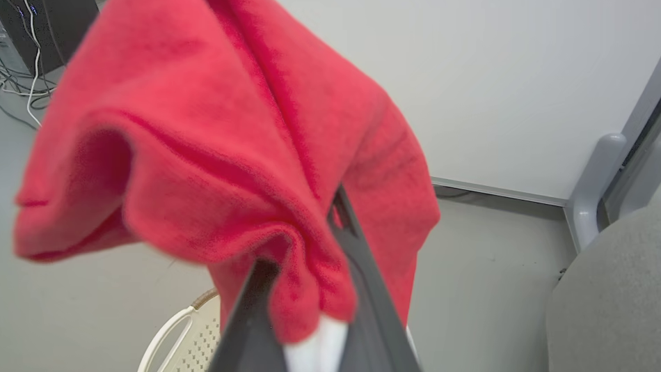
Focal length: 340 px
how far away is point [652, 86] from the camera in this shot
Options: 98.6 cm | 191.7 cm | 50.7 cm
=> 50.7 cm
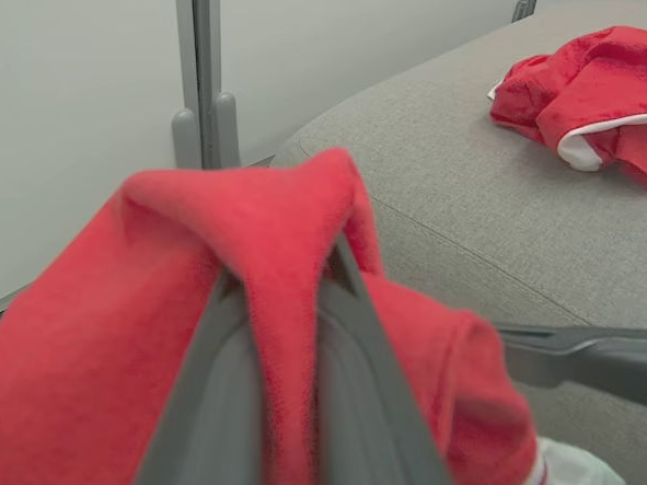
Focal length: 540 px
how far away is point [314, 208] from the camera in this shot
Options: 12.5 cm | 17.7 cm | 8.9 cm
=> 8.9 cm
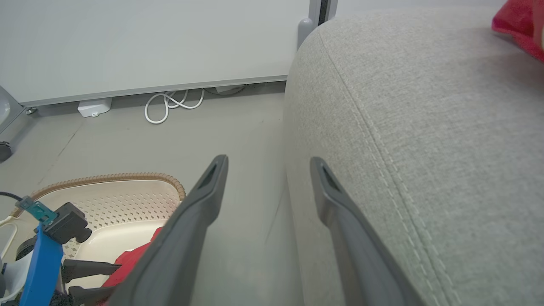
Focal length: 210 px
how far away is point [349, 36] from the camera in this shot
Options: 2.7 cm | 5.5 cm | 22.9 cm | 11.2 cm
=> 22.9 cm
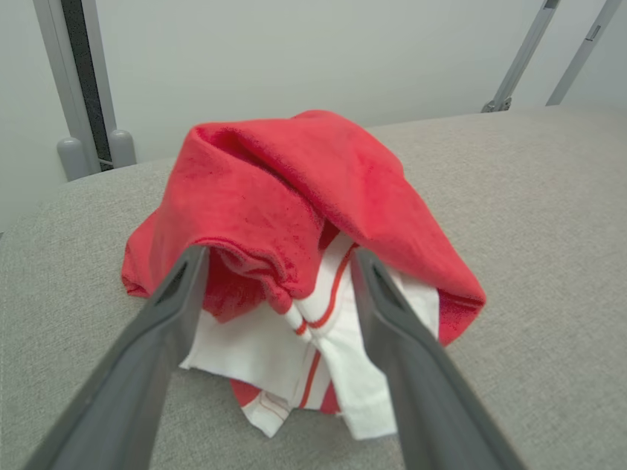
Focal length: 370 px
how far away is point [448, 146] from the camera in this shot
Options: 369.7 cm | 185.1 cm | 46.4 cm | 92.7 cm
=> 46.4 cm
